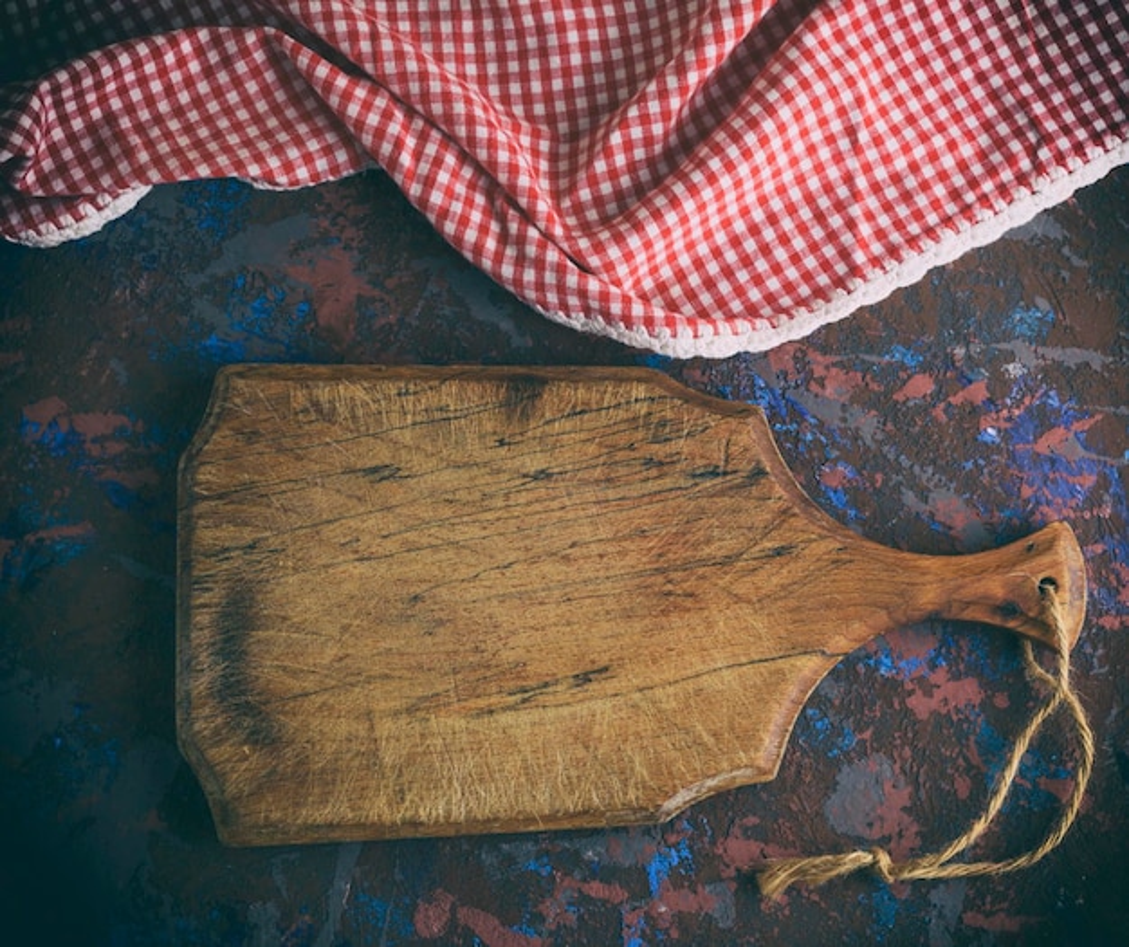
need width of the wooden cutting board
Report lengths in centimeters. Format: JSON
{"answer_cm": 19.0}

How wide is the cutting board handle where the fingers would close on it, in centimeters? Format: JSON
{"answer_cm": 3.2}

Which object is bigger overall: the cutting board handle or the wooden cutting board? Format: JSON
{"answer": "wooden cutting board"}

